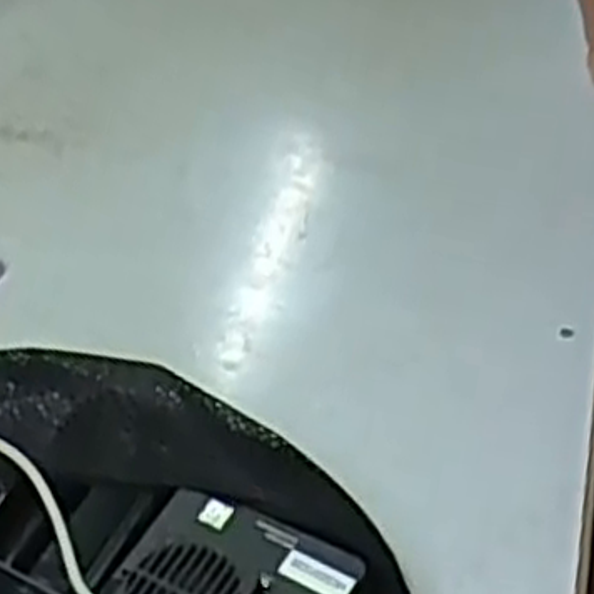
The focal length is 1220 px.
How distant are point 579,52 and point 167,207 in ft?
0.985

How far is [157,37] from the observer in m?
1.056

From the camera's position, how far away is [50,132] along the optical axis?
2.374 ft

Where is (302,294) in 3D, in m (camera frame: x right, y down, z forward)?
(0.002, -0.001, 0.624)

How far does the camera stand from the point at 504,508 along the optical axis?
0.864 m

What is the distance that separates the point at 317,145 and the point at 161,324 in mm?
199

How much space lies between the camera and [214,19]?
3.554 ft

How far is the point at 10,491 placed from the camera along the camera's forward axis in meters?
0.466

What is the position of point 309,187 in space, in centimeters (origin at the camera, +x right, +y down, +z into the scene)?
(0.6, -6.0, 67.9)

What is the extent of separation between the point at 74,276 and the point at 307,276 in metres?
0.120

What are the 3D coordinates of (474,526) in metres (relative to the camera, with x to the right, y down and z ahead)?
(0.125, 0.163, 0.871)

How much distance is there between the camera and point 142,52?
1.068 meters

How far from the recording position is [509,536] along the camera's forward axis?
2.884 feet

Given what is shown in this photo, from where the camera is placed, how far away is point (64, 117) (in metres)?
0.737

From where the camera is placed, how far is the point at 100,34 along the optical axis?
1047mm
